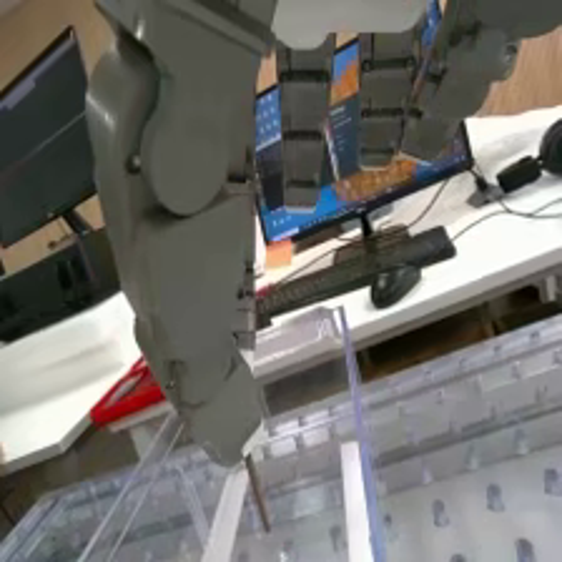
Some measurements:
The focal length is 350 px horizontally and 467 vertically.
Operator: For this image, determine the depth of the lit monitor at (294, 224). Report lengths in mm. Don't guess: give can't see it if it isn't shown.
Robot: 948 millimeters
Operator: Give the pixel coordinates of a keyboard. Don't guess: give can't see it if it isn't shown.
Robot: (314, 287)
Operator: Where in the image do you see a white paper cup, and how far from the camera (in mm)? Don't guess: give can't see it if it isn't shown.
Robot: can't see it
